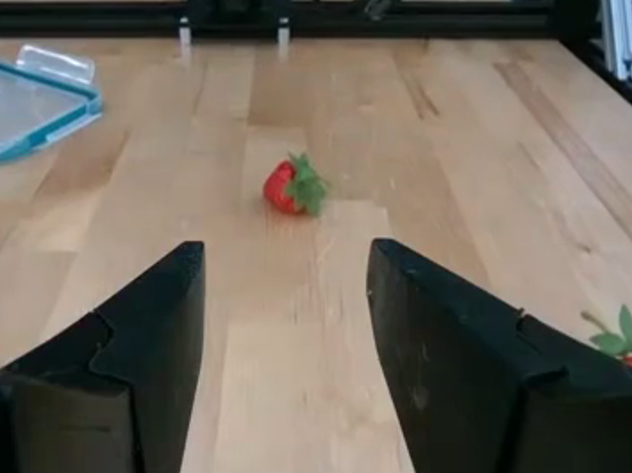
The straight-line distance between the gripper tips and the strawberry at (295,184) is 24.9 centimeters.
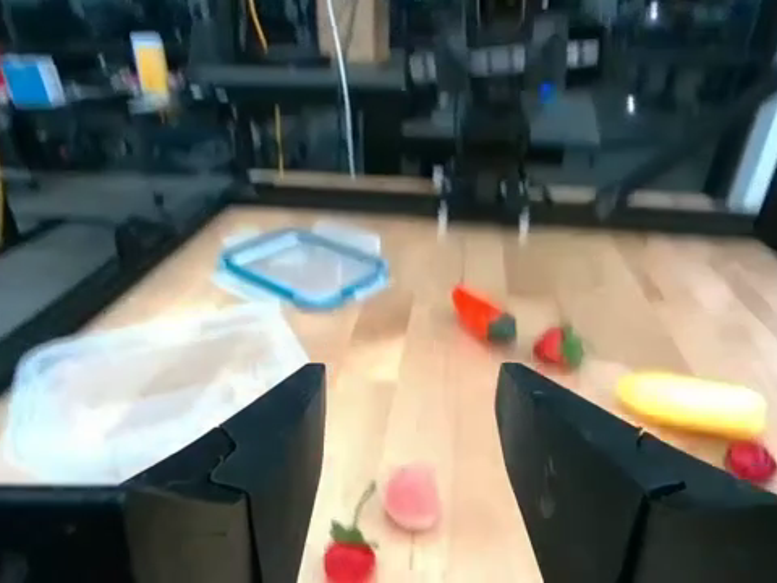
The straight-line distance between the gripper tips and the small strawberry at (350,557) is 18.9 centimeters.
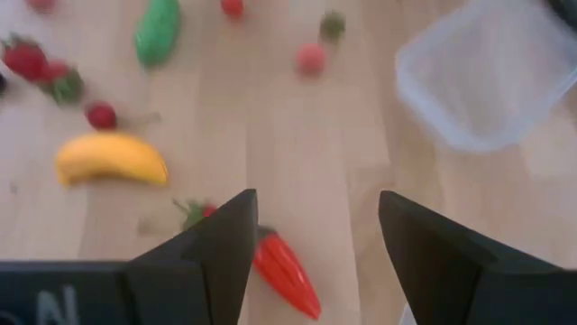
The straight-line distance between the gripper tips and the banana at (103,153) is 20.9 centimeters.
